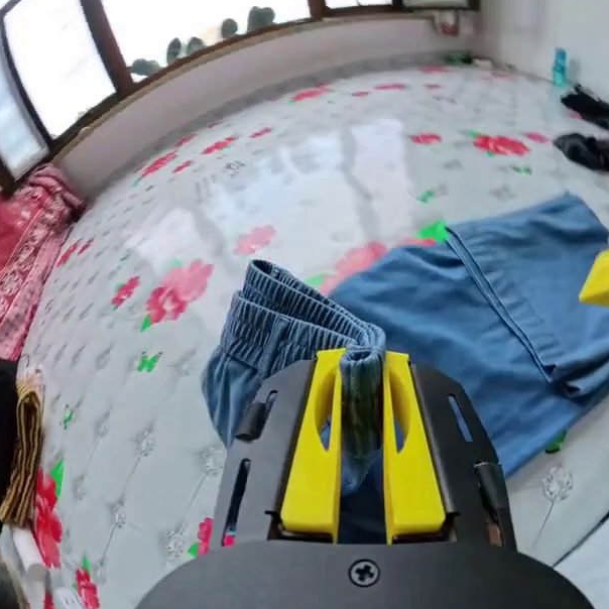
Point (451, 105) sits 82.6 cm from the camera.
The distance from the camera to point (573, 265) is 28.2 cm.
The real-world distance between point (529, 149) and point (451, 105) is approximately 43.9 cm.
Between point (580, 164) and point (536, 541), the lens is nearest to point (536, 541).
